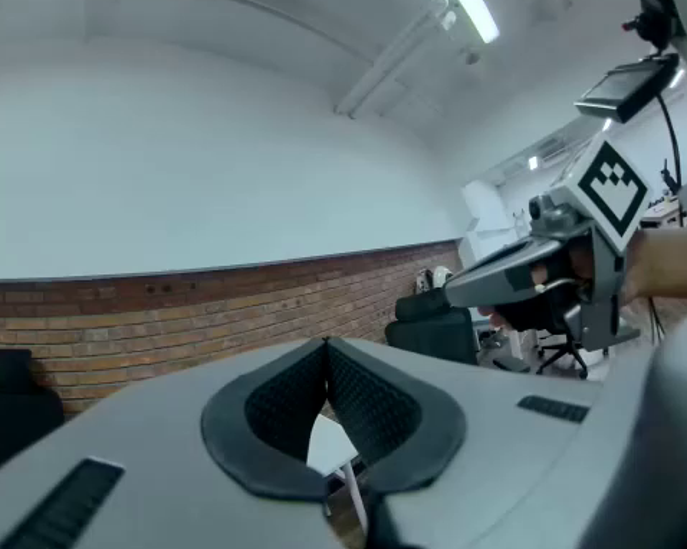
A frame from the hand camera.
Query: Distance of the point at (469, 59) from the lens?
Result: about 5.1 ft
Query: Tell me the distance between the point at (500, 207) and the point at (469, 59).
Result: about 17.3 ft
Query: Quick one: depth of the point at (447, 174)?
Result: about 9.0 ft
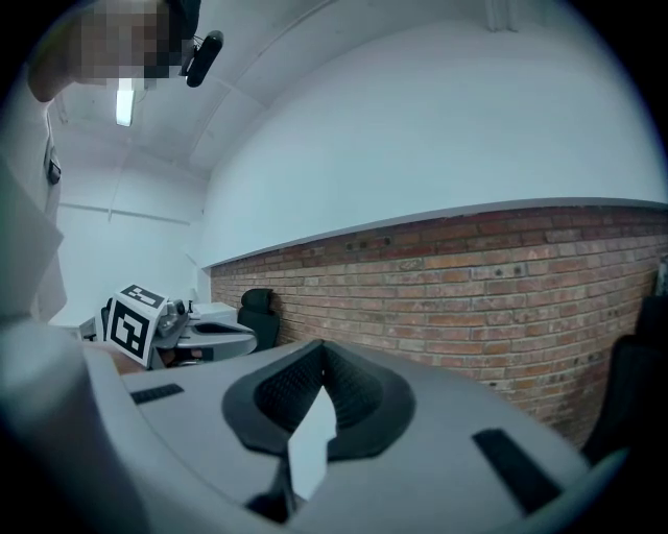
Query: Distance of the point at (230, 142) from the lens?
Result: about 5.0 ft
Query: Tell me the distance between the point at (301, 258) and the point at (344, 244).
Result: about 1.0 ft
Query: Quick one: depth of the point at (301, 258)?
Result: about 3.1 ft
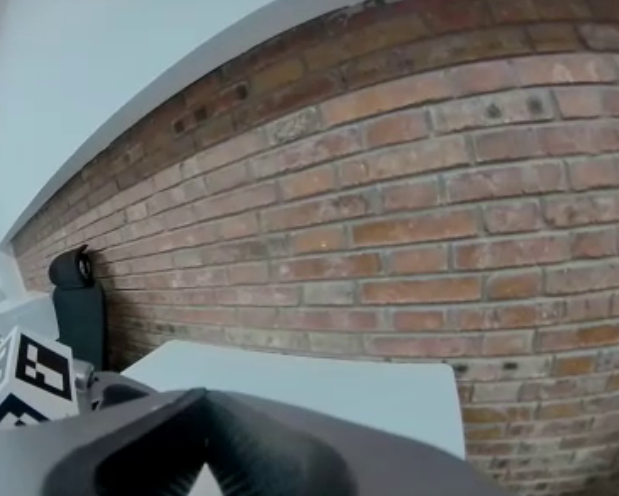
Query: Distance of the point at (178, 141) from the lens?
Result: about 1.8 ft
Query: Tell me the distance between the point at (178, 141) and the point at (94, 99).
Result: about 0.8 ft
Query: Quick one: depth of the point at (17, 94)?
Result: about 1.8 ft
